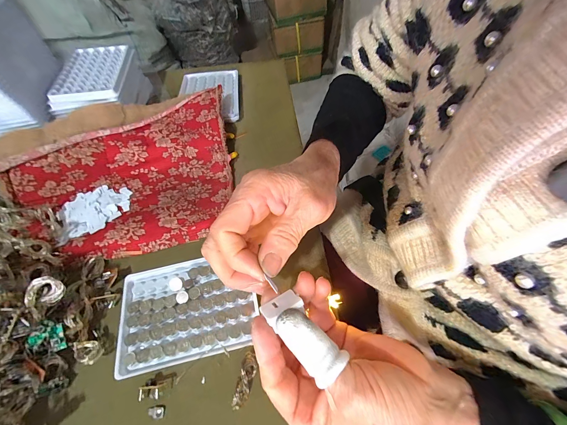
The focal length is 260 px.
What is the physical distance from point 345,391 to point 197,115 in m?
0.353

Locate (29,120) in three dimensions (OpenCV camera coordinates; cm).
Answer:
(-32.8, -11.9, 33.7)

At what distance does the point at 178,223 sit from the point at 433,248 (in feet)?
0.846

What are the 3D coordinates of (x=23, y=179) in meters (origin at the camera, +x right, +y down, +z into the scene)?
(-0.313, -0.039, 0.315)

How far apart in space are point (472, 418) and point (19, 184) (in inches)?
19.12

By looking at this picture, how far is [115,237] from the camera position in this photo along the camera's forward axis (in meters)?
0.289

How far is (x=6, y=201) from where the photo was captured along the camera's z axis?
31.1cm

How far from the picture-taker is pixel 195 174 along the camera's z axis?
341mm

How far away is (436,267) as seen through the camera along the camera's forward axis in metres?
0.193

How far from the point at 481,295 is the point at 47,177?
47.0cm

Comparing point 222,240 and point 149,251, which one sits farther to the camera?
point 149,251

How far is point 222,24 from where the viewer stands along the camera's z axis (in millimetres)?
1417

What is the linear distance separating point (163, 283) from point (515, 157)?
28.9cm

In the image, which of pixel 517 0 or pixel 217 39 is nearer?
pixel 517 0

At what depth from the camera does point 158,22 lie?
137.6 cm

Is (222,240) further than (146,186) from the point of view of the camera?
No

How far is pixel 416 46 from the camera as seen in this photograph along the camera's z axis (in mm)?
207

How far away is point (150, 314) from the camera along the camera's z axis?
0.249m

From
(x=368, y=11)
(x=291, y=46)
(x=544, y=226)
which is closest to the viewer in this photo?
(x=544, y=226)

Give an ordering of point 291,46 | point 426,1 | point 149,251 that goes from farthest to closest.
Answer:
point 291,46 → point 149,251 → point 426,1

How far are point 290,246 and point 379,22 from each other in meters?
0.251

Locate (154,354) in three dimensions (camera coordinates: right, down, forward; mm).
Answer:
(-114, 125, 230)

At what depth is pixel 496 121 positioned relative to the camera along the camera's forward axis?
0.116m
